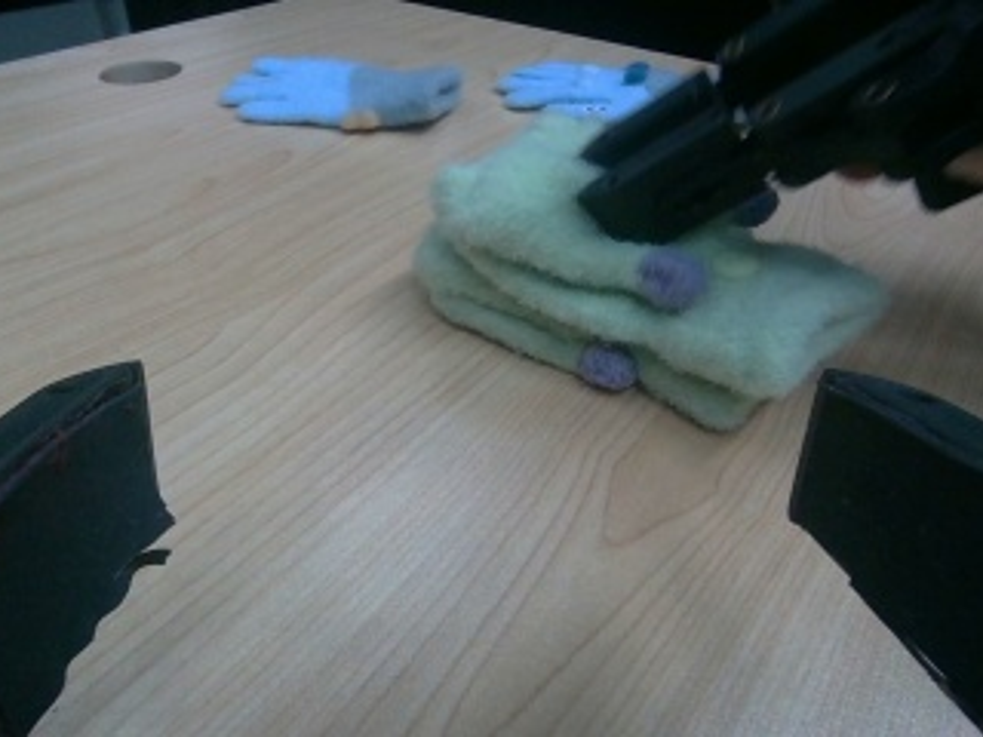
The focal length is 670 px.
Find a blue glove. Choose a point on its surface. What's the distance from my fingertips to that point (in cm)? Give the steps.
Where the fingertips would meet: at (468, 413), depth: about 11.4 cm
Blue glove: at (336, 93), depth: about 35.0 cm
Ahead = object depth - fingertip depth = 35.0 - 11.4 = 23.6 cm
Right of the fingertips: about -4.9 cm
Down from the fingertips: about -15.3 cm
Straight-line distance = sqrt(ahead^2 + right^2 + down^2) = sqrt(23.6^2 + (-4.9)^2 + (-15.3)^2) = 28.5 cm
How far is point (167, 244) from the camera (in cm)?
25.0
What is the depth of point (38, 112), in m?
0.359
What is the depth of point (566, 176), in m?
0.180
